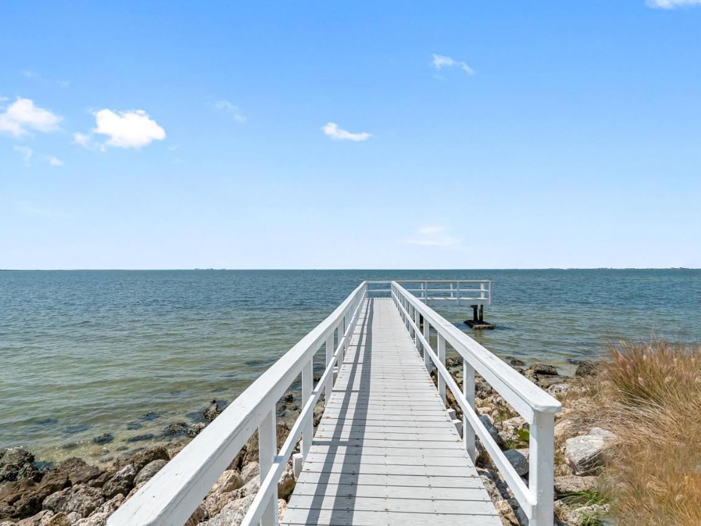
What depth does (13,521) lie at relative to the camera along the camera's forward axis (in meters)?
5.91

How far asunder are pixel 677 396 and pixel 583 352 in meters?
12.2

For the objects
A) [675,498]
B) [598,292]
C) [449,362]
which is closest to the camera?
[675,498]

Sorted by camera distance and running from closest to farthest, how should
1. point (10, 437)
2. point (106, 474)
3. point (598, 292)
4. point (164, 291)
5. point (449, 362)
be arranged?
point (106, 474) → point (10, 437) → point (449, 362) → point (598, 292) → point (164, 291)

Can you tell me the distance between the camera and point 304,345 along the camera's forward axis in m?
3.71

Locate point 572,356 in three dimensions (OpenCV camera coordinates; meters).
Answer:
(8.29, 3.50, 15.66)

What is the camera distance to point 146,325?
2479 centimetres

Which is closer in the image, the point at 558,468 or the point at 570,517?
the point at 570,517

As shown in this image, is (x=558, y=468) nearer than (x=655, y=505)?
No

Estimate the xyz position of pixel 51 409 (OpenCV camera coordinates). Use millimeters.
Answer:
(-7720, 3789, 10851)

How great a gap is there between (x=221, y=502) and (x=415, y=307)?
15.0ft

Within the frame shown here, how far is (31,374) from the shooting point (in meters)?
14.1

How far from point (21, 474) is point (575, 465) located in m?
9.08

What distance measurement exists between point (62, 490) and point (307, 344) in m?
5.69

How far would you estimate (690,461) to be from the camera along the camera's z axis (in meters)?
3.79

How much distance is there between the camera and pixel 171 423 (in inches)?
382

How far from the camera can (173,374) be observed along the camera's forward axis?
532 inches

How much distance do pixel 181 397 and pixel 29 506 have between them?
5.23m

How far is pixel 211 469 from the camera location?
1527 millimetres

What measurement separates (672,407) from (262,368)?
11.2 meters

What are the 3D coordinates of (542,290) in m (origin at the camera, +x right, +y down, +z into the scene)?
(25.24, 3.70, 55.15)

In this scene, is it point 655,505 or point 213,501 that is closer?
point 655,505

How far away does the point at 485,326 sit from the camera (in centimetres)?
2197
